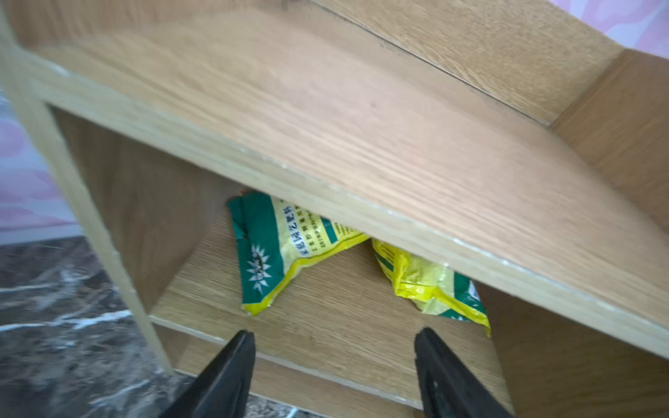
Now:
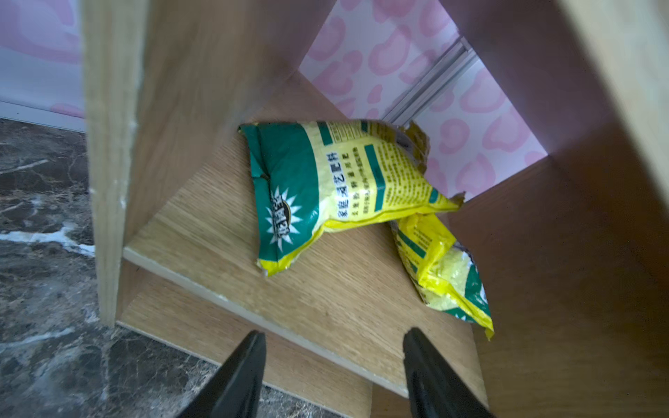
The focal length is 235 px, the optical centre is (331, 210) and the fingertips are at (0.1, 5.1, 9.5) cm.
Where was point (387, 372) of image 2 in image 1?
[377, 381]
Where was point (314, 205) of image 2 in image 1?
[277, 252]
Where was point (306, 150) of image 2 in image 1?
[269, 209]
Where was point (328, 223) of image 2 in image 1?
[299, 261]
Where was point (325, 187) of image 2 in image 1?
[283, 236]
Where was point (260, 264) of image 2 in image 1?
[245, 307]
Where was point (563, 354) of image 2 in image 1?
[573, 338]
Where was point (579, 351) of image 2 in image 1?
[586, 333]
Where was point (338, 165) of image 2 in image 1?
[292, 215]
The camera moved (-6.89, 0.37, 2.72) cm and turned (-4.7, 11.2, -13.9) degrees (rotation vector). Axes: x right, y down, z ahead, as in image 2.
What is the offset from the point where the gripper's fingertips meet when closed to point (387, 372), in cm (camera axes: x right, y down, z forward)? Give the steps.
In image 1: (377, 381)
Lens distortion: small
Without the rotation = (377, 381) rotated by (4.7, -11.2, 13.9) degrees = (292, 353)
Parallax in x = 292 − 387 = -95 px
Pixels from centre = 292 − 331 = -39 px
Depth = (focal length × move right − pixels from centre × move ahead) / parallax = (235 × (-6.89) − (-39) × 2.72) / (-95) = (-1619.15 − (-106.08)) / (-95) = -1513.07 / (-95) = 15.9 cm
Right of the camera ≈ 3.8 cm
Down from the camera ≈ 10.3 cm
From the fingertips = (right, down, depth) − fingertips = (3.8, 10.3, 15.9) − (0.1, 5.1, 9.5) = (3.7, 5.2, 6.4) cm
Is that point where the fingertips would close? no
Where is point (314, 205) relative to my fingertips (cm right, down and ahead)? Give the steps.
In image 1: (277, 252)
Lens distortion: small
Without the rotation = (277, 252) rotated by (4.7, -11.2, 13.9) degrees = (220, 214)
Parallax in x = 220 − 314 = -94 px
Pixels from centre = 220 − 331 = -111 px
Depth = (focal length × move right − pixels from centre × move ahead) / parallax = (235 × (-6.89) − (-111) × 2.72) / (-94) = (-1619.15 − (-301.92)) / (-94) = -1317.23 / (-94) = 14.0 cm
Right of the camera = (x − centre x) × depth / focal length = (314 − 331) × 14.0 / 235 = -1.0 cm
Down from the camera = (y − centre y) × depth / focal length = (205 − 210) × 14.0 / 235 = -0.3 cm
From the fingertips = (right, down, depth) − fingertips = (-1.0, -0.3, 14.0) − (0.1, 5.1, 9.5) = (-1.1, -5.4, 4.5) cm
Is that point where the fingertips would close? no
